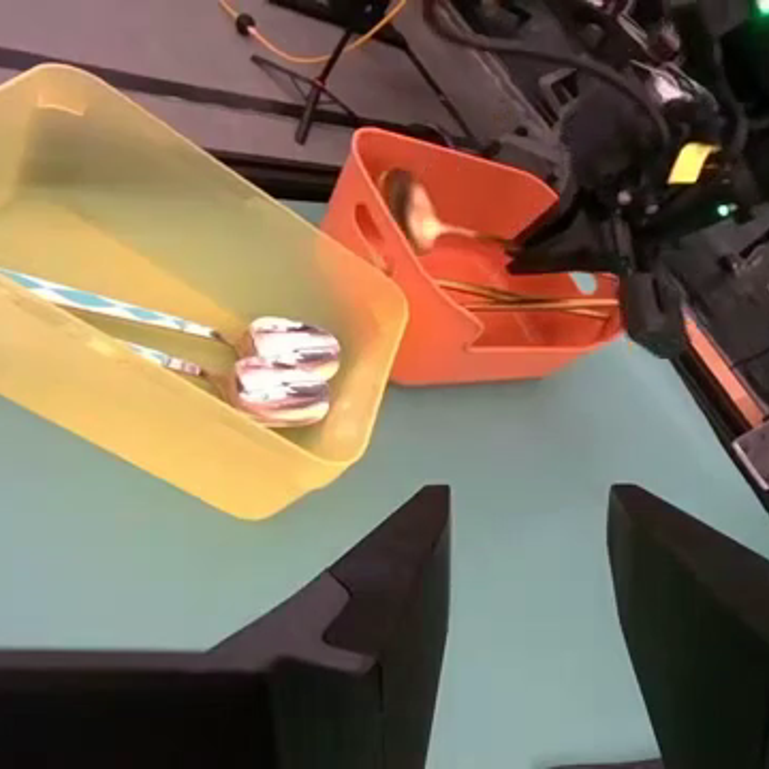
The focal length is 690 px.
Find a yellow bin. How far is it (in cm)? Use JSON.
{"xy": [45, 184], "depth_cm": 31.6}
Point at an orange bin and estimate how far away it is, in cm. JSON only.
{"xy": [464, 344], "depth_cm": 36.3}
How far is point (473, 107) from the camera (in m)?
3.180
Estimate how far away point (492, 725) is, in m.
0.310
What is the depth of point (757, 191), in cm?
36.7
